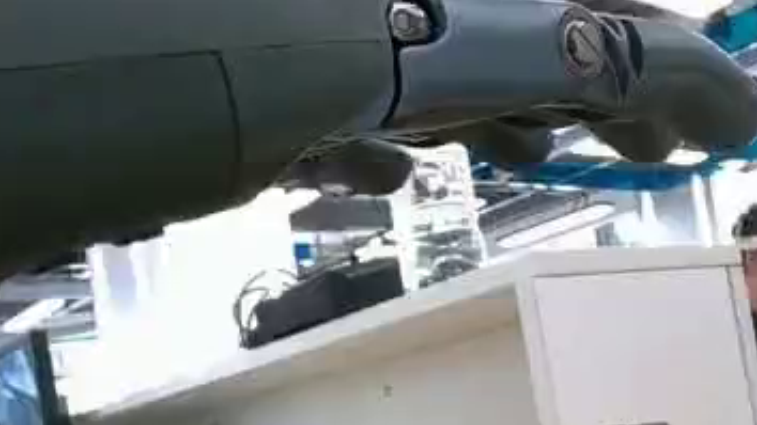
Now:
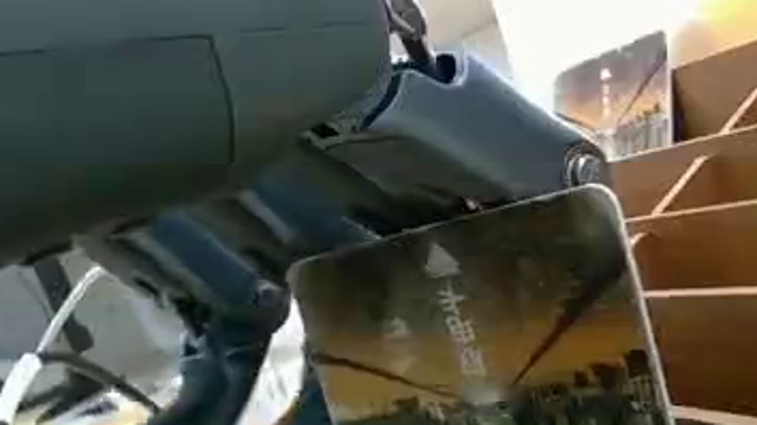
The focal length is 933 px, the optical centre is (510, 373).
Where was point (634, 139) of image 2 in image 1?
out of view
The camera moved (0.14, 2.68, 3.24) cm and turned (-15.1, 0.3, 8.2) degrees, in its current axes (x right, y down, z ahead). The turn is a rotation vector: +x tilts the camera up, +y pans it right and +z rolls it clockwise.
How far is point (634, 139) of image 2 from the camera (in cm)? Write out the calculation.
Same point in image 1: out of view, so can't triangulate
Depth ≈ 27.3 cm
